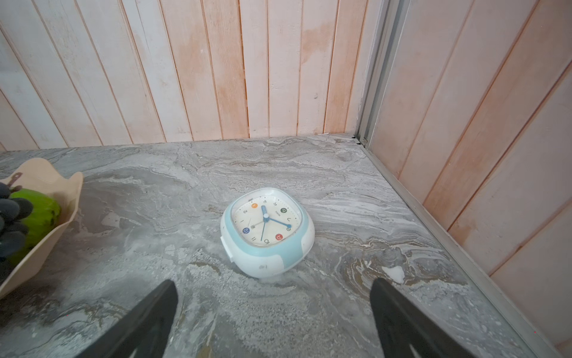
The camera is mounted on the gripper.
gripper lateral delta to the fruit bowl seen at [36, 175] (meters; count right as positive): -0.326
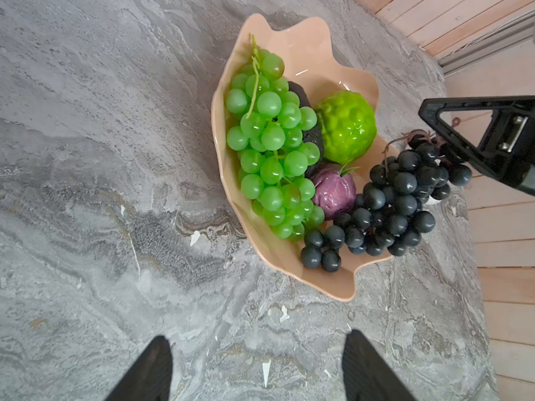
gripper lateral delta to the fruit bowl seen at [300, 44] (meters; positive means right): 0.042
